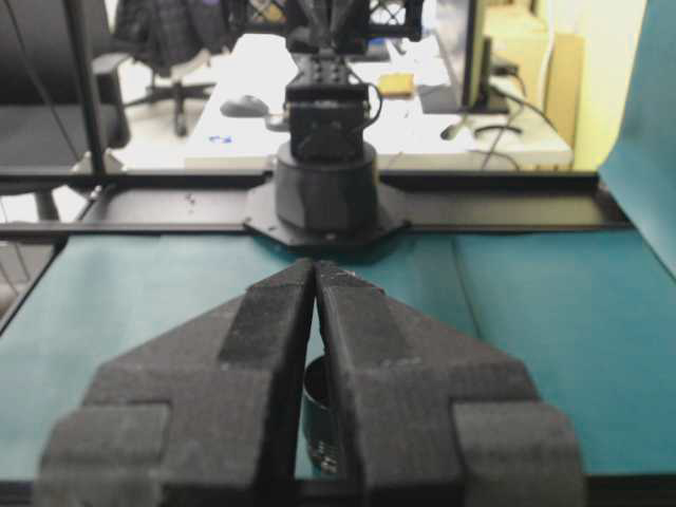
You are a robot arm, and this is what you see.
the surface at (x=89, y=348) ↔ the surface at (x=626, y=315) distance ... 453 mm
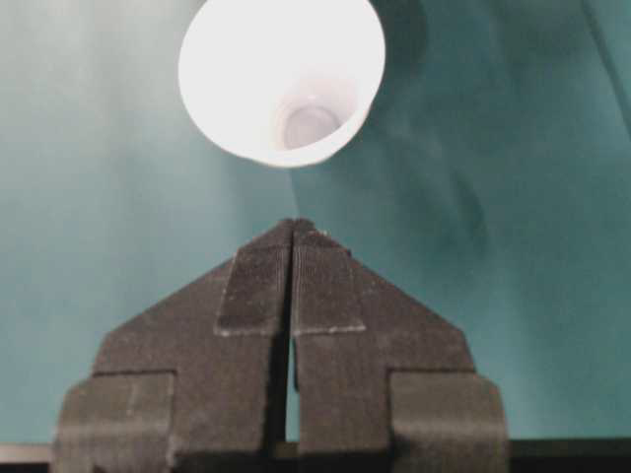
the surface at (x=510, y=407) ↔ the surface at (x=415, y=245) distance ... 82 mm
